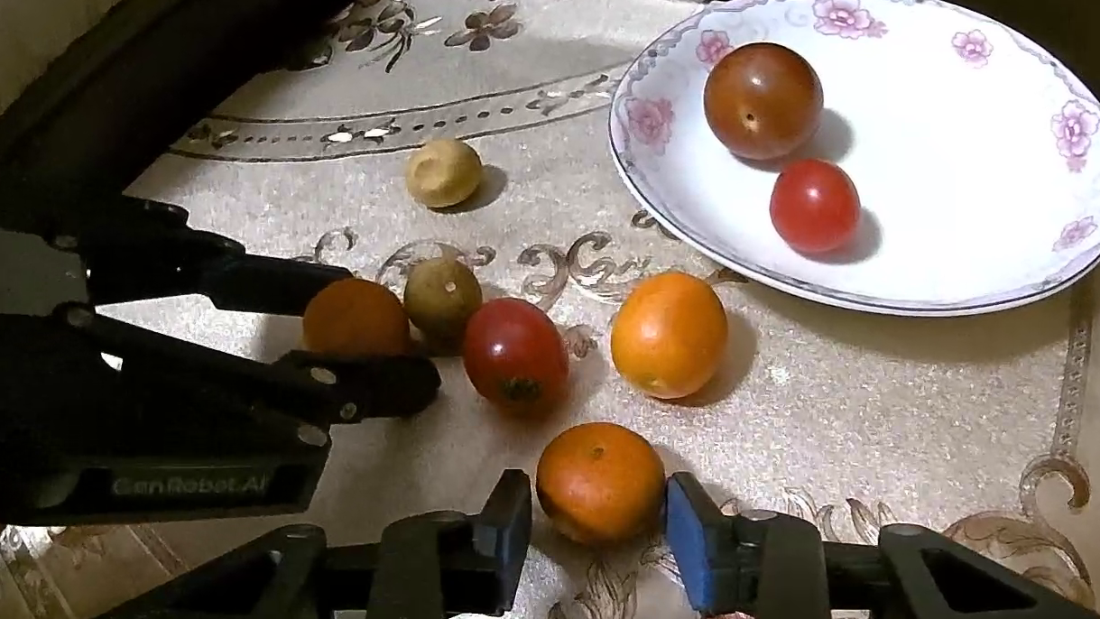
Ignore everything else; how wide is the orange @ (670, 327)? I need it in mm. 30
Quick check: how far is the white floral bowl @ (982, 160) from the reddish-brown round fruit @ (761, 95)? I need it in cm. 8.9
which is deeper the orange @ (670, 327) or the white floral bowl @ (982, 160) white floral bowl
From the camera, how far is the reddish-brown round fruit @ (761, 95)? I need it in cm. 20.4
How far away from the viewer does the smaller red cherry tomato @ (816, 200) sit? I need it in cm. 18.3
